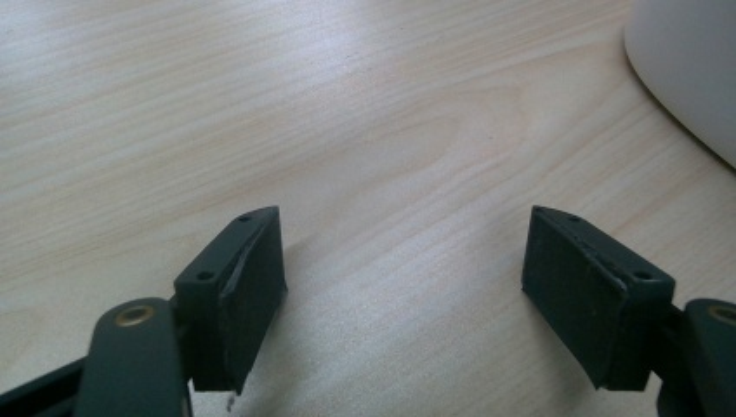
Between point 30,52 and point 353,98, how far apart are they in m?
0.136

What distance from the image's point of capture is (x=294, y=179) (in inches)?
4.92

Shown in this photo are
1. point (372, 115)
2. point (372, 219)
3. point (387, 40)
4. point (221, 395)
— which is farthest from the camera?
point (387, 40)

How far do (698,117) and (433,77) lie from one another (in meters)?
0.097

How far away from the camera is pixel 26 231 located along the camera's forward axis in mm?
114

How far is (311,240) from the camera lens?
0.375ft

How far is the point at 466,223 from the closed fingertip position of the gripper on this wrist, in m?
0.022

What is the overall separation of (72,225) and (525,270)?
0.137 meters

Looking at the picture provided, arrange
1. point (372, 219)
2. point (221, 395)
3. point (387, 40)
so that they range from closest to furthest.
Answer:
point (221, 395) < point (372, 219) < point (387, 40)

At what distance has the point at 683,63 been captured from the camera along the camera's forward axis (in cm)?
13.6

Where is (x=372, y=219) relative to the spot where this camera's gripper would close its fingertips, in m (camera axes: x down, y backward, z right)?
(-0.004, -0.004, -0.008)

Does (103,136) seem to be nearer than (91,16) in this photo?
Yes

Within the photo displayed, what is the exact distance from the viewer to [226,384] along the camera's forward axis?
66 mm

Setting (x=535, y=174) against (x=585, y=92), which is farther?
(x=585, y=92)

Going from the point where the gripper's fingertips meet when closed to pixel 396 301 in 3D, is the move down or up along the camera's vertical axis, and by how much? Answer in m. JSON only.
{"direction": "down", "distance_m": 0.018}

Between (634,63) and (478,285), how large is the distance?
0.121 metres

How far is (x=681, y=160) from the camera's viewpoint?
0.430 feet

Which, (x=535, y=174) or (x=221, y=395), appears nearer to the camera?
(x=221, y=395)

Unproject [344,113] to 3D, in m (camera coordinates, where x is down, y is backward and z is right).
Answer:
(-0.035, -0.140, -0.009)

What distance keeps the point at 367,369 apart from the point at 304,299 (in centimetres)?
2.5

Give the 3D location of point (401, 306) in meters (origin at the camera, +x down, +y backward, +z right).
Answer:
(0.027, -0.104, 0.009)

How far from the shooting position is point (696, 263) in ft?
0.367

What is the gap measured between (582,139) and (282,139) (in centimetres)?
10.8

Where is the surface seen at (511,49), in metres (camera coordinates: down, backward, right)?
(-0.068, -0.160, 0.061)

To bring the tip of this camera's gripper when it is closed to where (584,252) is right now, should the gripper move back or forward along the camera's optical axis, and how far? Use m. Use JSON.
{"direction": "back", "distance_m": 0.041}

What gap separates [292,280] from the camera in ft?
0.354

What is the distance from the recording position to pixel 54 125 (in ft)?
0.444
